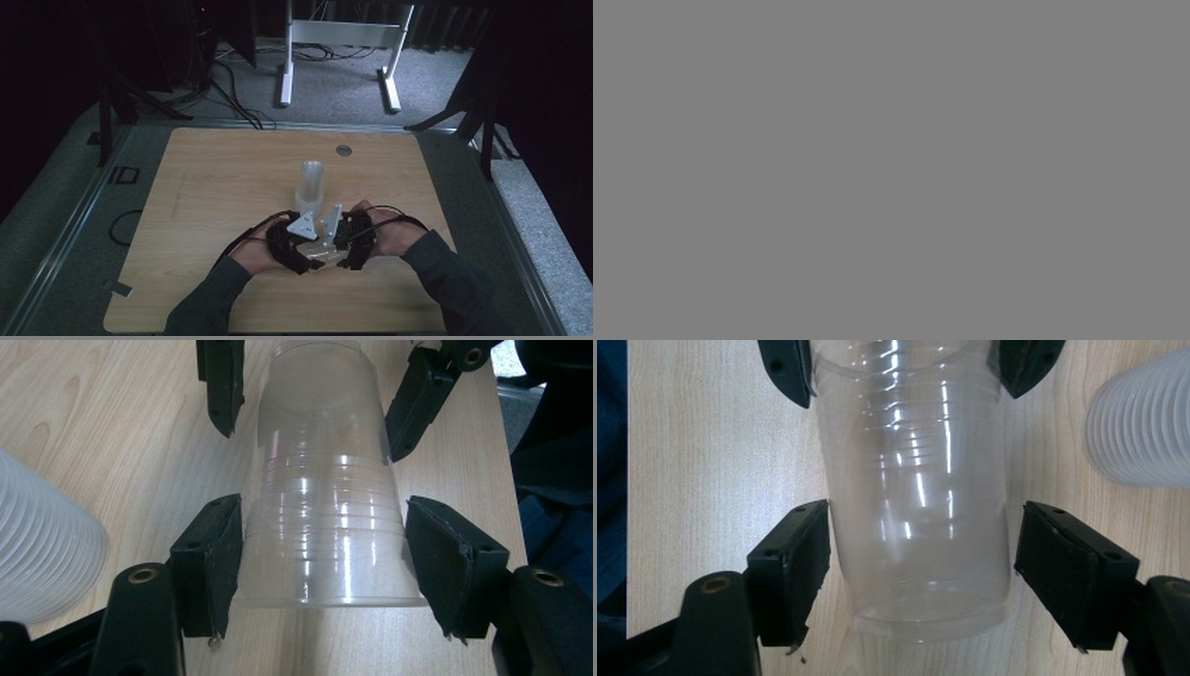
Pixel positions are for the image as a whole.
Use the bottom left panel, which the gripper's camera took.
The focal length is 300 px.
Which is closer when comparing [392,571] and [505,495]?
[392,571]

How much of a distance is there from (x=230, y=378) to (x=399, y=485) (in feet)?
0.472

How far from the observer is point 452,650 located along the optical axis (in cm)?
16.4

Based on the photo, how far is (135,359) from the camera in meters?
0.260

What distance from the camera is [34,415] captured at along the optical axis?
23.0 centimetres

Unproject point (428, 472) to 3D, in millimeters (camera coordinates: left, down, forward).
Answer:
(-94, -26, 216)

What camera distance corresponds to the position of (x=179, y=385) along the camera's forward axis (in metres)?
0.248

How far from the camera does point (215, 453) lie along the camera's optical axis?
21.8 cm

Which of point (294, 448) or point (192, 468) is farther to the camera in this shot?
point (192, 468)

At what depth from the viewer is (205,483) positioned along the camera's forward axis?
0.207 m

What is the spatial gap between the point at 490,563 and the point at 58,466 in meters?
0.256

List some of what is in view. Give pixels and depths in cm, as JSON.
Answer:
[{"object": "cup", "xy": [324, 550], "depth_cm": 8.0}]

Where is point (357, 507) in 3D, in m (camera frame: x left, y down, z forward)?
(-0.017, 0.000, 0.086)

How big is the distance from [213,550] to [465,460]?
8.39 inches

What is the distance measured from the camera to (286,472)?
93mm

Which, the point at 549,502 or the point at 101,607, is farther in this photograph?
the point at 549,502

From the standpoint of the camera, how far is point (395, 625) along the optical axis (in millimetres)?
169

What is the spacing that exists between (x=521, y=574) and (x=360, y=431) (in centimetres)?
5.9
